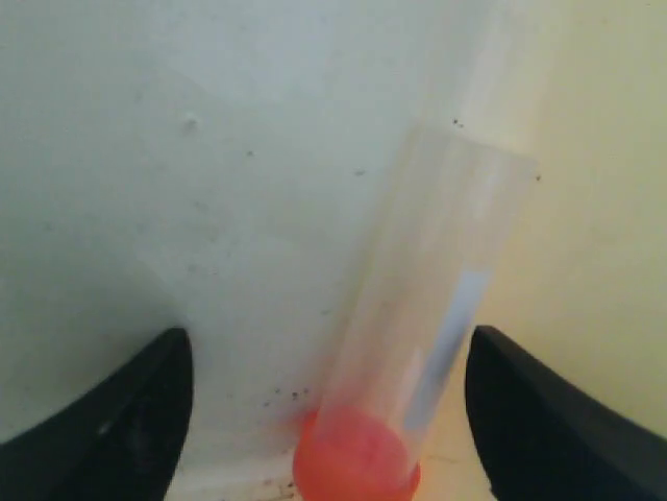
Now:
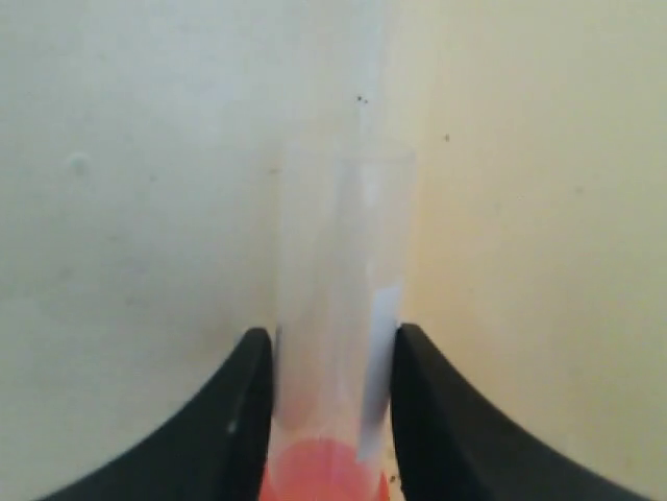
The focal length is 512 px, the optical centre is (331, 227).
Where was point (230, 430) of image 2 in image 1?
on the gripper
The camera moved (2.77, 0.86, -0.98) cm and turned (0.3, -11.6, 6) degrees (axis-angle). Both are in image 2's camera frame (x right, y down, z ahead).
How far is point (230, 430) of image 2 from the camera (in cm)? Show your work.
Same point in image 1: it moves with the camera, so can't triangulate
Depth by eye ≈ 7.4 cm
